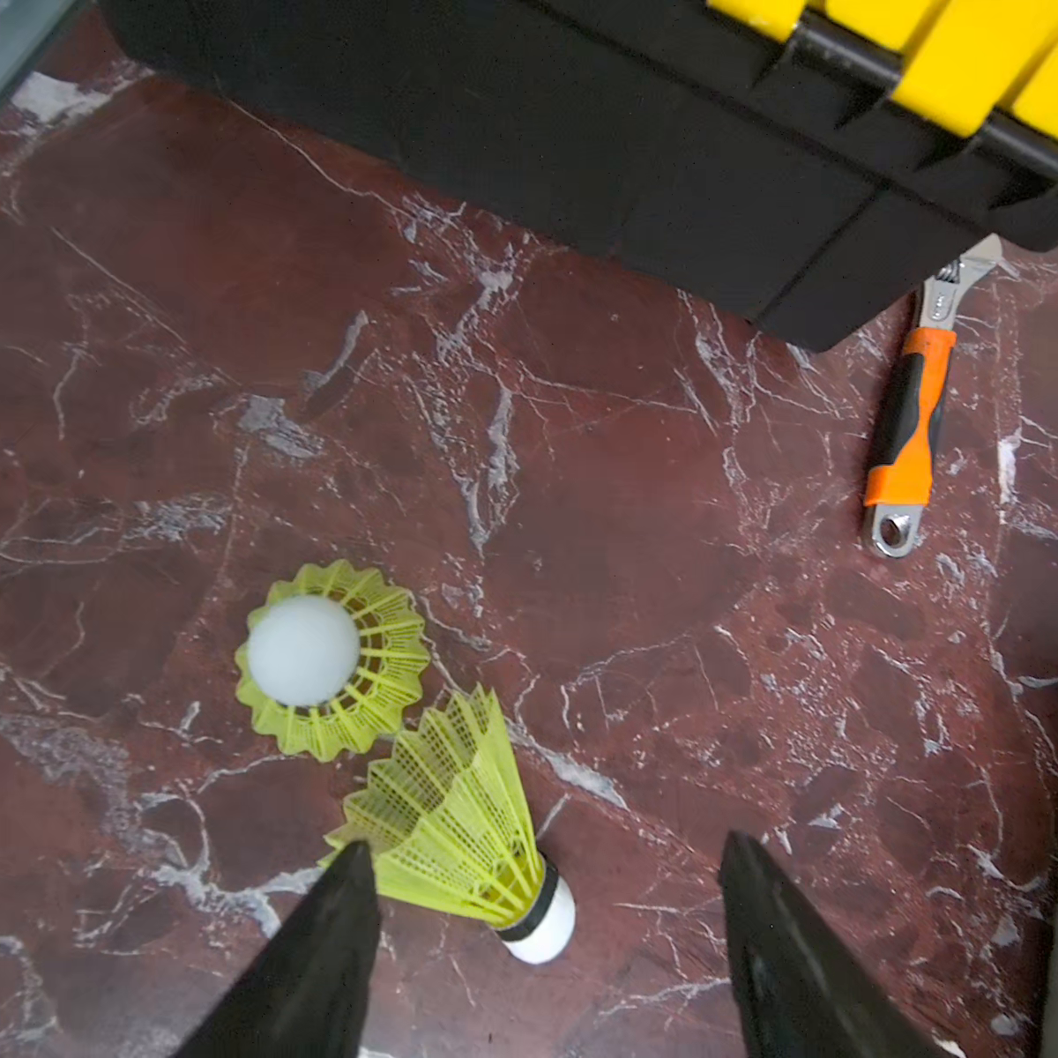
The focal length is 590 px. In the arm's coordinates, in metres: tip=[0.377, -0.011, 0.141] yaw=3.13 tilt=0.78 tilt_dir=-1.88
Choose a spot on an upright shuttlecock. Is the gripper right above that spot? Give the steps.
Upright shuttlecock: at (333, 655)
Where the gripper would land: (474, 792)
Gap right in the image ≈ -0.039 m
Gap up in the image ≈ 0.034 m
Image right, in the arm's axes = (cos(yaw), sin(yaw)) = (cos(3.13), sin(3.13)) = (-1.000, 0.012)
Image up, in the arm's axes = (-sin(yaw), cos(yaw)) = (-0.012, -1.000)
Move = gap right · image right + gap up · image up = -0.039 · (-1.000, 0.012) + 0.034 · (-0.012, -1.000) = (0.039, -0.034) m
New position = tip + move = (0.377, -0.011) + (0.039, -0.034) = (0.416, -0.045) m
Distance to move = √(0.039² + (-0.034)²) = 0.052 m
Lined up (within 0.02 m)? 0.052 ≥ 0.02, so no
